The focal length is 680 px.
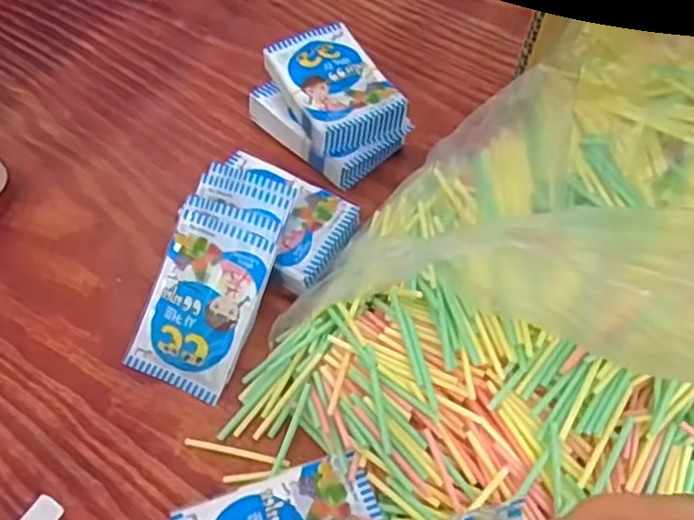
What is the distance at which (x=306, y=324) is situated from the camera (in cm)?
41.9

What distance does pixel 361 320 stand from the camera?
41.4cm

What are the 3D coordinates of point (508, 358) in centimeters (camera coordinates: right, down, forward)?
(9.0, 5.5, 38.1)

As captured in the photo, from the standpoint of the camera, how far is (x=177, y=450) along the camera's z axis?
39.5 cm

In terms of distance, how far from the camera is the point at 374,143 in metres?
0.500

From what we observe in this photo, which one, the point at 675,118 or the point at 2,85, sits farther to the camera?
the point at 2,85

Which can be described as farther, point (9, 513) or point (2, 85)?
point (2, 85)

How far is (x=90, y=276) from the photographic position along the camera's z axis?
465mm

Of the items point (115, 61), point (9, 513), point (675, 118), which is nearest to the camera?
point (9, 513)

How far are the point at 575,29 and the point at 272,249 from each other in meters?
0.227

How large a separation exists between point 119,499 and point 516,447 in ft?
0.720

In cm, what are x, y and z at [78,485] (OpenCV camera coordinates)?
(-15.0, 12.6, 38.0)

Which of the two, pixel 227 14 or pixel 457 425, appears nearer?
pixel 457 425

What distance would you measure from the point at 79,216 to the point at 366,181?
21.1 cm

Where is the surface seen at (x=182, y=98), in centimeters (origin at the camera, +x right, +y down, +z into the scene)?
(-13.5, -13.3, 56.2)

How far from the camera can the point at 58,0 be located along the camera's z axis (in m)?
0.639

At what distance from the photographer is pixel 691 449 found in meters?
0.364

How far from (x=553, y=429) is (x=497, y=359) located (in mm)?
47

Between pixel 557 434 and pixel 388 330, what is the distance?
4.27 inches

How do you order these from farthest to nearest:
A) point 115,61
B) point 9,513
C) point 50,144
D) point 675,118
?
point 115,61, point 50,144, point 675,118, point 9,513

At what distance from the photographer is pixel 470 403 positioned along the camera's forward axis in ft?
1.256

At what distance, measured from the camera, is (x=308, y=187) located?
0.477 m

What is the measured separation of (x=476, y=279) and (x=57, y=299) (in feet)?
0.899
